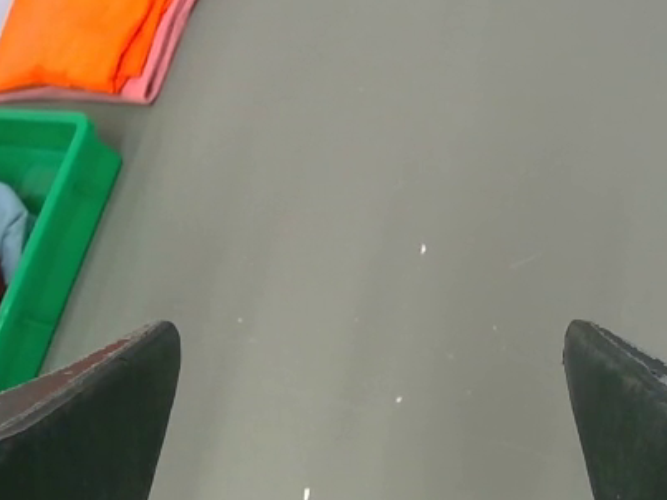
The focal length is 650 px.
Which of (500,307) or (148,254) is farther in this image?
(148,254)

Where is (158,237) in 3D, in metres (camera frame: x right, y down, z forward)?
(-0.153, -0.011, 0.584)

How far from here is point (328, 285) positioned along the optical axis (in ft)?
1.601

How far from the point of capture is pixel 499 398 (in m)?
0.402

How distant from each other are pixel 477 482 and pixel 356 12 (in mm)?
402

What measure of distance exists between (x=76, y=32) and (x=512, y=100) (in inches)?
18.32

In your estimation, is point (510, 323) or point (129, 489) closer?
point (129, 489)

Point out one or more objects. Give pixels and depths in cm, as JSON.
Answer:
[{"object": "grey-blue shirt", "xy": [2, 209], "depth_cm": 62.5}]

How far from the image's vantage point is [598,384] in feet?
0.411

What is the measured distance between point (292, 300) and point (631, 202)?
252 millimetres

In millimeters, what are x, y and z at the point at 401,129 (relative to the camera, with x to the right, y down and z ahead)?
(54, -94, 507)

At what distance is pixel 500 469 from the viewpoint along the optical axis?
388 millimetres

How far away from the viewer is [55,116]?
60.6 cm

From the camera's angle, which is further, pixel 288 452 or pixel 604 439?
pixel 288 452

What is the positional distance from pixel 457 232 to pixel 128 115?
1.241ft

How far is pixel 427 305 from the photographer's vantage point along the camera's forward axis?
1.463 feet

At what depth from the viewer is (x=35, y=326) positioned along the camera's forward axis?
579 millimetres

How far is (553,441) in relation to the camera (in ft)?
1.243
